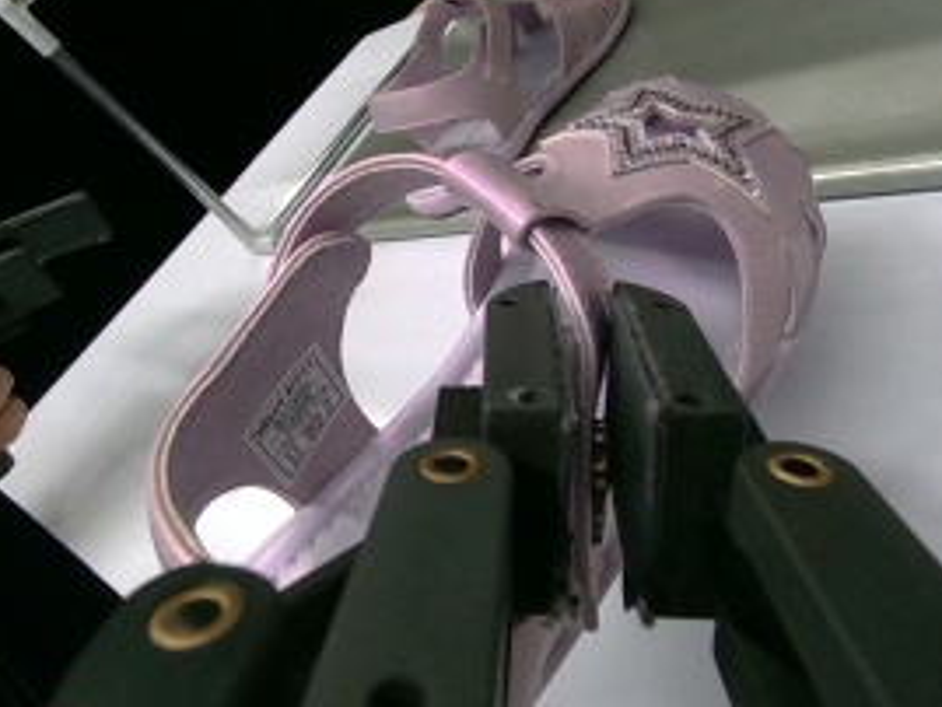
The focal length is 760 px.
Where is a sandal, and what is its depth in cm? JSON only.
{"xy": [474, 106], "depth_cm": 33.9}
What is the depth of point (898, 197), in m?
0.22
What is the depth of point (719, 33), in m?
0.34
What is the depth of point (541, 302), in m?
0.09
